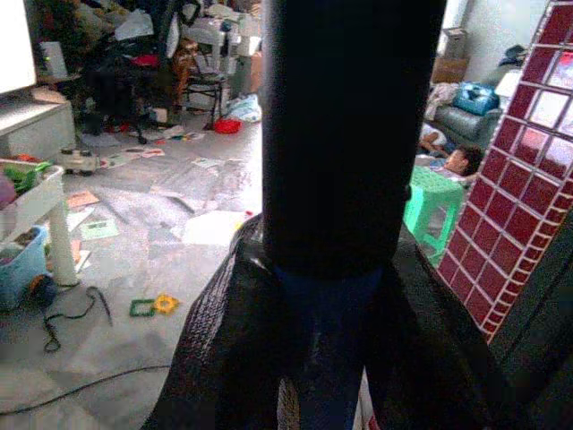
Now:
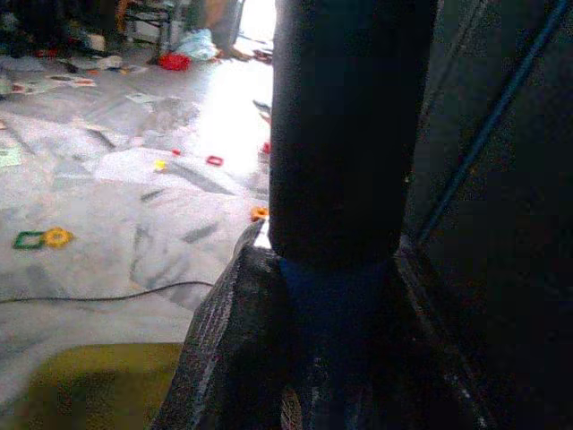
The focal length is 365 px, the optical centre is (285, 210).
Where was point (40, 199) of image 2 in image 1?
[142, 267]
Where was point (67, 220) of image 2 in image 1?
[170, 286]
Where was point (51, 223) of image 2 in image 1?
[156, 290]
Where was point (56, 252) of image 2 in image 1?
[167, 318]
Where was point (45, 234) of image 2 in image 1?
[154, 301]
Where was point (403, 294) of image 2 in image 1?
on the gripper
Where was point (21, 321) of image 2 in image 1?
[151, 389]
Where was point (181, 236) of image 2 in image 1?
hidden
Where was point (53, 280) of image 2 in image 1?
[170, 347]
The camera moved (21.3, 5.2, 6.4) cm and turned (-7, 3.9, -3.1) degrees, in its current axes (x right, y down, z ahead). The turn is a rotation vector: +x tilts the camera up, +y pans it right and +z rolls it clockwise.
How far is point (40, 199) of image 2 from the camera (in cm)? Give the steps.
Same point in image 1: (142, 267)
Lens distortion: small
With the camera's turn undone = (142, 267) rotated by (7, -3.9, 3.1) degrees = (112, 214)
Shift in x = 112 − 40 = 72 px
Pixels from centre = 112 − 285 = -173 px
Depth = (focal length × move right − pixels from centre × move ahead) / shift = (365 × 21.3 − (-173) × 6.4) / 72 = (7774.5 − (-1107.2)) / 72 = 8881.7 / 72 = 123.4 cm
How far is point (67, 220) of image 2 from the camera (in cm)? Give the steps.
Same point in image 1: (170, 286)
Lens distortion: small
With the camera's turn undone = (170, 286) rotated by (7, -3.9, 3.1) degrees = (141, 235)
Shift in x = 141 − 67 = 74 px
Pixels from centre = 141 − 285 = -144 px
Depth = (focal length × move right − pixels from centre × move ahead) / shift = (365 × 21.3 − (-144) × 6.4) / 74 = (7774.5 − (-921.6)) / 74 = 8696.1 / 74 = 117.5 cm
